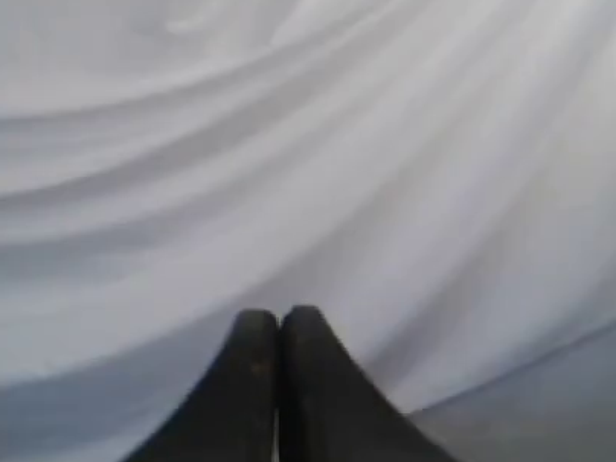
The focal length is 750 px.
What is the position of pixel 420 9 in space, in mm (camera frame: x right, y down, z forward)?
(175, -347, 1171)

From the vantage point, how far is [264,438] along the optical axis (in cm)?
8.0

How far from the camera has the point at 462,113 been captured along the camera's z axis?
1211mm

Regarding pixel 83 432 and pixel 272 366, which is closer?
pixel 272 366

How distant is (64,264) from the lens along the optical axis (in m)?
1.239

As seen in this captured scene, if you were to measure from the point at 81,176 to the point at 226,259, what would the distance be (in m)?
0.275

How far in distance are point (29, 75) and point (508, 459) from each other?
102.2 cm

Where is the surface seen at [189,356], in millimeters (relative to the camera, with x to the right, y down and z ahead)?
(-200, 211, 1275)

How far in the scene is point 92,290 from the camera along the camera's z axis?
4.094ft

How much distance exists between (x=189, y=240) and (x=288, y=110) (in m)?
0.271

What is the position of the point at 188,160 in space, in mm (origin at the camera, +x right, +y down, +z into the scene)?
(-196, -115, 1217)

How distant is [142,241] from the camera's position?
123.9cm

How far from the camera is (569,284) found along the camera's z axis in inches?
49.95

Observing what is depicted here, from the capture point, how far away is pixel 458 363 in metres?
1.294

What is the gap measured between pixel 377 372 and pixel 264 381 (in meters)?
1.226

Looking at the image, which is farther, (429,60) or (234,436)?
(429,60)

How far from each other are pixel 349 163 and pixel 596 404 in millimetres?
581

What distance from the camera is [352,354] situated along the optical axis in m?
1.282

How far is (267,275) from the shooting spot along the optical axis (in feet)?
4.118

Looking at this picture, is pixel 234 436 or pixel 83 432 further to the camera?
pixel 83 432

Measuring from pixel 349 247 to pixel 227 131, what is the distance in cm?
27.8
